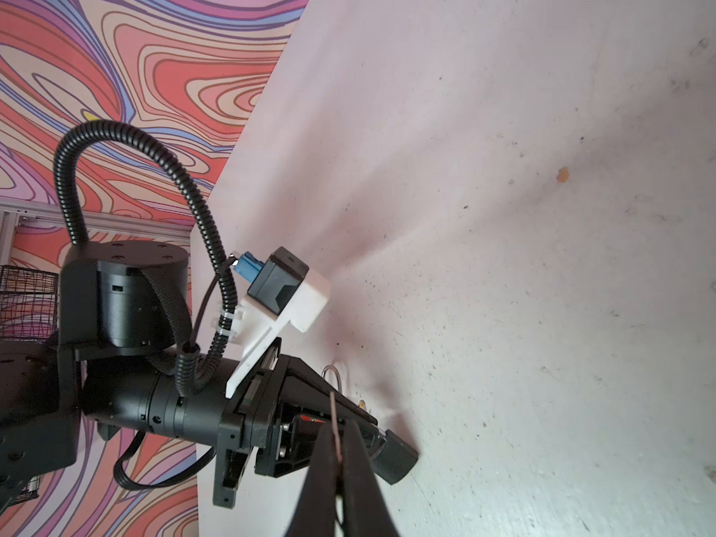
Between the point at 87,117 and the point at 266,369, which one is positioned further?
the point at 87,117

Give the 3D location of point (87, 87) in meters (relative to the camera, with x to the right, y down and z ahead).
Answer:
(-0.456, -0.285, 0.467)

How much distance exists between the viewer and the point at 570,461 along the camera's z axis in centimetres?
16.5

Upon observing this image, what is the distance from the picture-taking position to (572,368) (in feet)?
0.549

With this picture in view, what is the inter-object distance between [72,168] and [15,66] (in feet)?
1.756

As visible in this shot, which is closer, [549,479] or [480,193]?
[549,479]

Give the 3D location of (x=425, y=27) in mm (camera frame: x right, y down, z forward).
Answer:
(55, -187, 253)

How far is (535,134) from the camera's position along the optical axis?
0.187 metres

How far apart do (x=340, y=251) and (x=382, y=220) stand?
6.3 centimetres

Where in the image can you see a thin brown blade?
(333, 408)

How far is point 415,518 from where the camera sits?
0.229 m

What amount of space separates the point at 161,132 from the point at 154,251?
515 mm

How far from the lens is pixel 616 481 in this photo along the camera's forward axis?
0.152 meters

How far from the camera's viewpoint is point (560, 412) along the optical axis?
17.0 cm

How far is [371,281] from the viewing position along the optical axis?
0.280 meters

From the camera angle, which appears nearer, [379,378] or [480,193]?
[480,193]

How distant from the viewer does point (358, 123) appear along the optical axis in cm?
30.8

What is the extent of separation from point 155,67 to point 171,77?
0.025m
